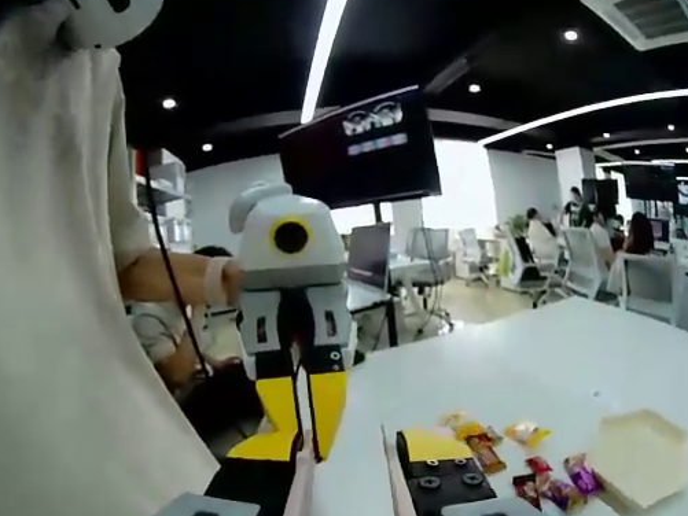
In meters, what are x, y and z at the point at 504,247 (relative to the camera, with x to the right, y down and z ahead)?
(2.235, -0.203, 3.633)

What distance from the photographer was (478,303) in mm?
3322

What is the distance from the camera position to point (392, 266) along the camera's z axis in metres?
2.317

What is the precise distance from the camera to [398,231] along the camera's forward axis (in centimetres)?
492.6

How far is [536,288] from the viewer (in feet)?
6.965

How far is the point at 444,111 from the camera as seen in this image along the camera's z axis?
3894 millimetres

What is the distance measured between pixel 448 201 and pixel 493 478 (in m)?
5.228

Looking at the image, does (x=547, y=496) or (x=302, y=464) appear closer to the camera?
(x=302, y=464)

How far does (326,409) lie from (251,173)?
15.777 ft

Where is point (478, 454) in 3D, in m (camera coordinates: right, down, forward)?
(0.197, 0.280, 0.317)

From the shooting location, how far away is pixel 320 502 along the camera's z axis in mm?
287

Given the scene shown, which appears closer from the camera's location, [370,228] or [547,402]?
[547,402]

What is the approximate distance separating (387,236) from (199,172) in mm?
4530

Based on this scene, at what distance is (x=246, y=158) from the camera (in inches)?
175.54

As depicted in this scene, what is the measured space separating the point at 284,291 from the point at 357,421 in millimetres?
384

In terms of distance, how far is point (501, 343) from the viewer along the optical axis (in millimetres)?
681

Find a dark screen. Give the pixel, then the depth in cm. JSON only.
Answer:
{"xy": [360, 150], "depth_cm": 89.9}

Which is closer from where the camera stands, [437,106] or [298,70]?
[298,70]
